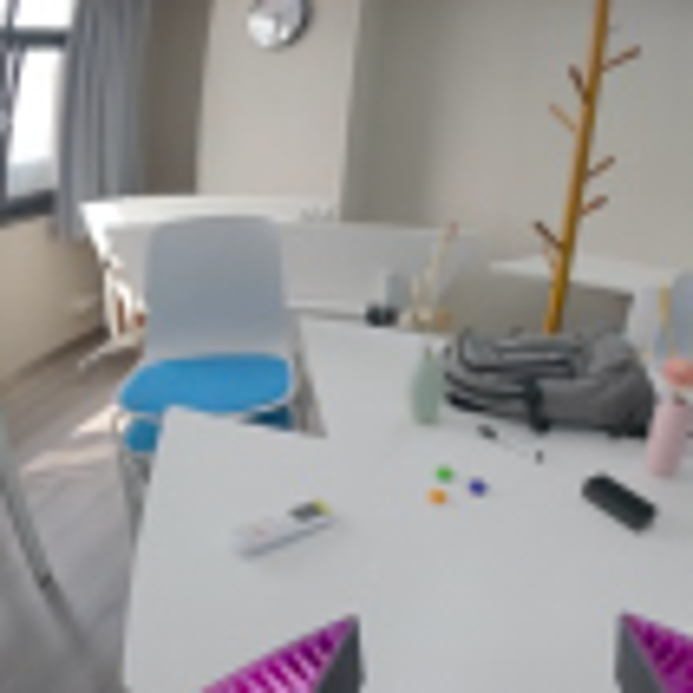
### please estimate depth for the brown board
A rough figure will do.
There isn't a brown board in this view.

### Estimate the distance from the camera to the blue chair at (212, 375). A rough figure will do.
147 centimetres.

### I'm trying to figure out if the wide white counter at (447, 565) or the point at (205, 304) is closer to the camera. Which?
That's the wide white counter at (447, 565).

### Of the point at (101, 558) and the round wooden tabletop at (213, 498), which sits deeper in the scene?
This image doesn't seem to have a round wooden tabletop in it.

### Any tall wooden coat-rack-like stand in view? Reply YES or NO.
YES.

